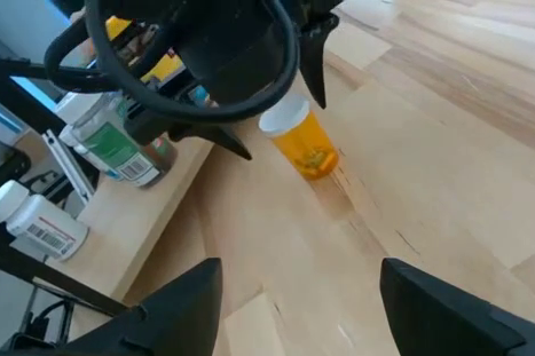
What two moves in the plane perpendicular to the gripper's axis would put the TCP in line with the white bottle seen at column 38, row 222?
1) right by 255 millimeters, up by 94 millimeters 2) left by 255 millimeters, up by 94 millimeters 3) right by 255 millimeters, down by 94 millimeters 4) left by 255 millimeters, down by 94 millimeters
4) left by 255 millimeters, down by 94 millimeters
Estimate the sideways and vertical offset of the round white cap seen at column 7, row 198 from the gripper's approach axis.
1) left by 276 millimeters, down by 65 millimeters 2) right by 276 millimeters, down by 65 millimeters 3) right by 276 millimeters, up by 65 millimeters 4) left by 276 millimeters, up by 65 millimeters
1) left by 276 millimeters, down by 65 millimeters
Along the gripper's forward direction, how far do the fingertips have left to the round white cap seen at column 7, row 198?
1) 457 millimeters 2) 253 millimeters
2) 253 millimeters
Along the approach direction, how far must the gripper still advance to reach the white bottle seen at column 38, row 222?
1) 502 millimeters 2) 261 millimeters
2) 261 millimeters
